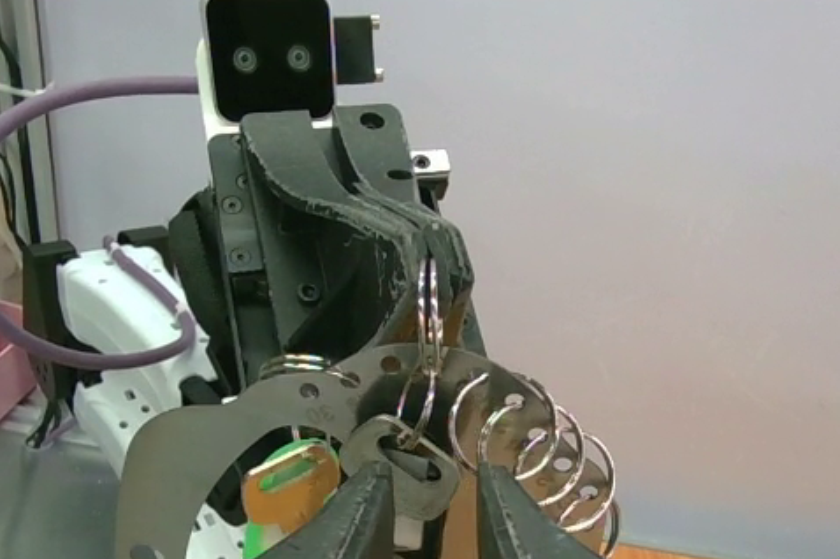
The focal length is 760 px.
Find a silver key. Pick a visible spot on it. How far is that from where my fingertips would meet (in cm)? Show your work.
Where the fingertips would meet: at (412, 482), depth ≈ 14.9 cm
Silver key: at (375, 443), depth ≈ 16.0 cm
Ahead = object depth − fingertip depth = 16.0 − 14.9 = 1.1 cm
Right of the fingertips ≈ -0.8 cm
Down from the fingertips ≈ -0.7 cm
Straight-line distance = √(ahead² + right² + down²) = √(1.1² + (-0.8)² + (-0.7)²) = 1.5 cm
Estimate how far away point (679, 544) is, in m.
0.869
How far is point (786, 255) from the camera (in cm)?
64.9
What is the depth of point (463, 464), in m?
0.154
